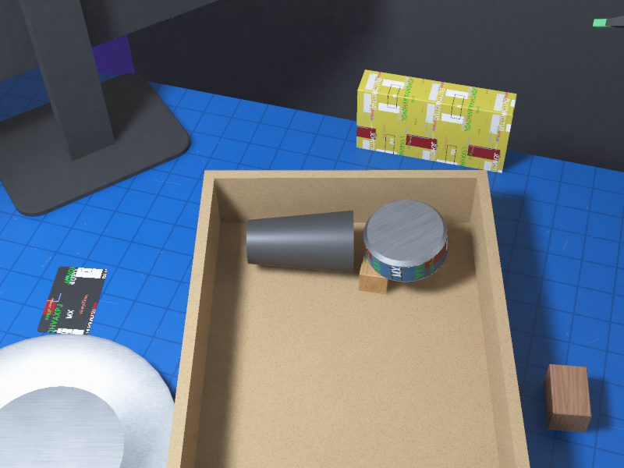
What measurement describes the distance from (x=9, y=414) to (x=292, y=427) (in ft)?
0.886

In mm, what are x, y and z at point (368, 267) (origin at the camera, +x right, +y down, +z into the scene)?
(58, 35, 964)

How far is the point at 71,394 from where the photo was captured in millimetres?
905

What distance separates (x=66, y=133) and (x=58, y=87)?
6.6 centimetres

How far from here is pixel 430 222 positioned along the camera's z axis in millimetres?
945

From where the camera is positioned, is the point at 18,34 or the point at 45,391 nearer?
the point at 45,391

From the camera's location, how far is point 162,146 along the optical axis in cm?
111.9

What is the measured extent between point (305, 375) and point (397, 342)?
0.326 ft

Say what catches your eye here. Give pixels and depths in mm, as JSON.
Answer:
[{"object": "block", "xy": [567, 398], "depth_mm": 860}, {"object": "can", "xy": [405, 240], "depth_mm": 936}]

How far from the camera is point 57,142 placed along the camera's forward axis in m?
1.127

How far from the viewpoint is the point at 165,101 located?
1.185 meters

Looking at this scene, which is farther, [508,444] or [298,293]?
[298,293]

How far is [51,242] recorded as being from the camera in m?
1.037

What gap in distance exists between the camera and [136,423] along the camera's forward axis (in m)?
0.878

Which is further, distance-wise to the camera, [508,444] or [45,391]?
[45,391]

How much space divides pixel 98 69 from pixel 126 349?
144.0 centimetres

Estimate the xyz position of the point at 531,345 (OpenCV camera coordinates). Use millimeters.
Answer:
(220, 111, 936)

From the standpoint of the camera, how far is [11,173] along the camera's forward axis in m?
1.094
